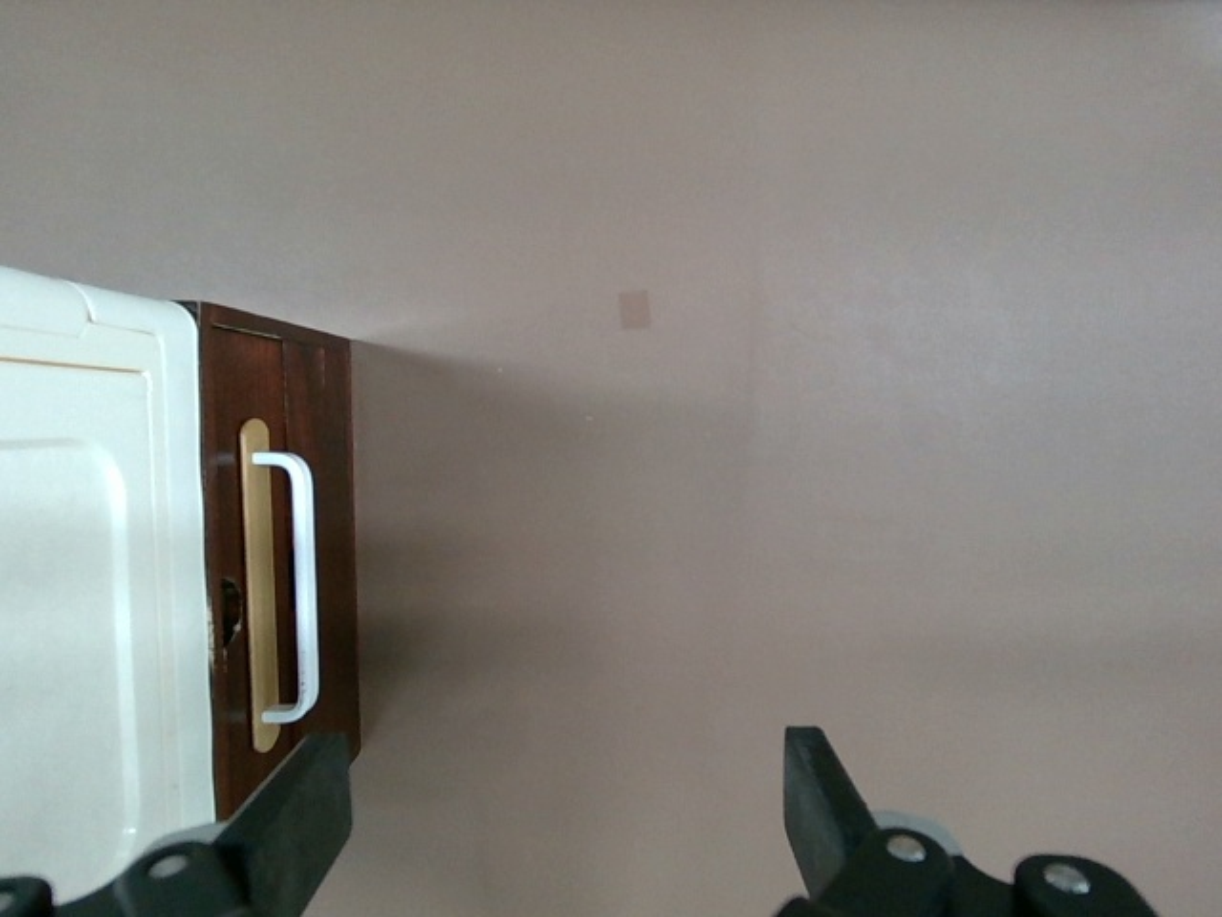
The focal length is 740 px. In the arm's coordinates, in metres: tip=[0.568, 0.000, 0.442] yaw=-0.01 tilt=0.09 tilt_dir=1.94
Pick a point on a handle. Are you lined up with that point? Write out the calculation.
Handle: pixel (300, 585)
Where the gripper would land: (616, 487)
Error right in the image ≈ -0.193 m
Error up in the image ≈ -0.043 m
Image right, in the arm's axes = (cos(yaw), sin(yaw)) = (cos(-0.01), sin(-0.01)) = (1.000, -0.010)
Image up, in the arm's axes = (-sin(yaw), cos(yaw)) = (0.010, 1.000)
Move = error right × image right + error up × image up = -0.193 × (1.000, -0.010) + (-0.043) × (0.010, 1.000) = (-0.193, -0.041) m
Target = tip + move = (0.568, 0.000) + (-0.193, -0.041) = (0.375, -0.041) m
Length of the move = √((-0.193)² + (-0.041)²) = 0.197 m
Lined up (within 0.02 m)? 0.197 ≥ 0.02, so no
